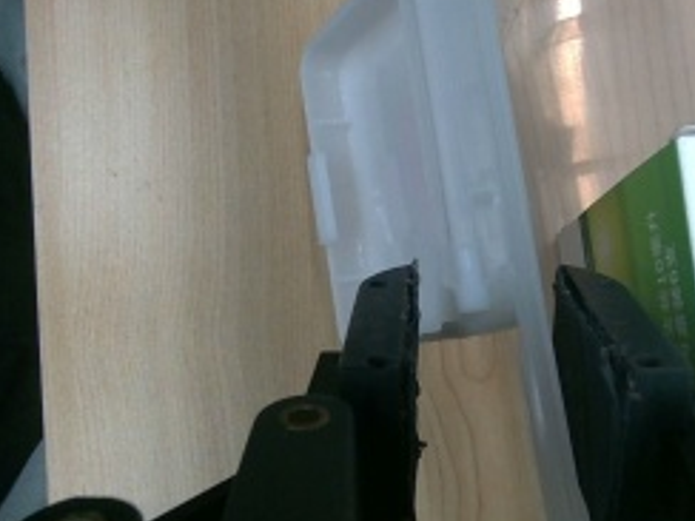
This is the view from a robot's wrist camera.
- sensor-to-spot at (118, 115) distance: 20.5 cm
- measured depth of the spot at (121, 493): 19.2 cm
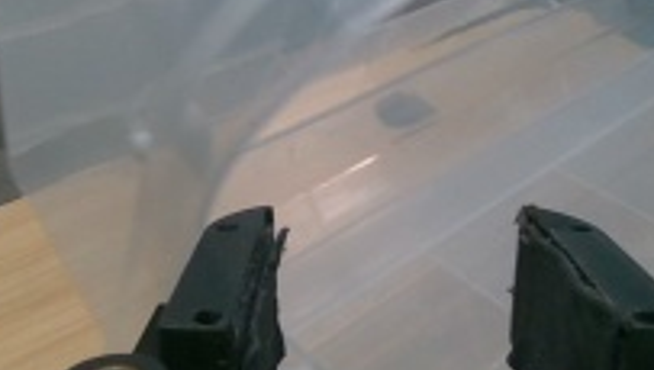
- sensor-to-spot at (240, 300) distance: 7.9 cm
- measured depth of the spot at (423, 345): 35.2 cm
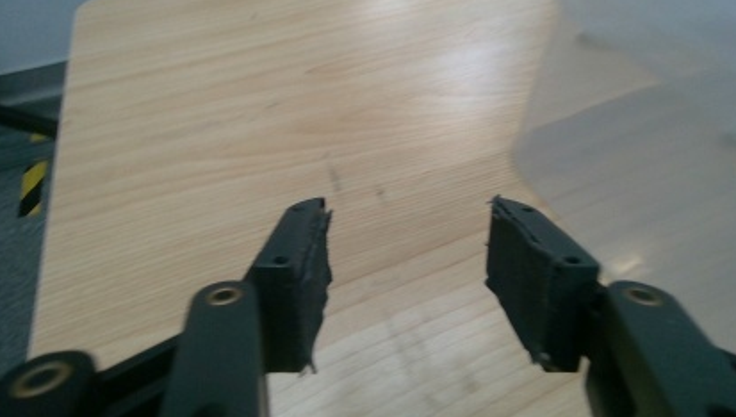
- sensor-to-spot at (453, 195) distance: 20.6 cm
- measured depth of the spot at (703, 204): 19.5 cm
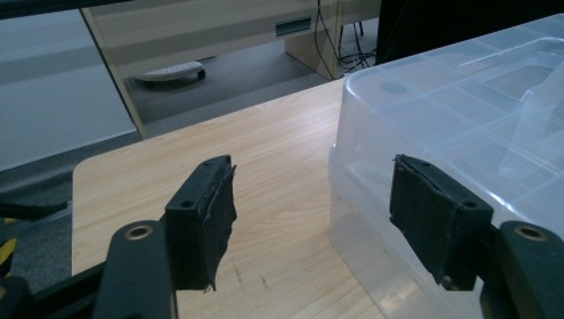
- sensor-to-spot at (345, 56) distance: 194.1 cm
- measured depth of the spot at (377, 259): 23.0 cm
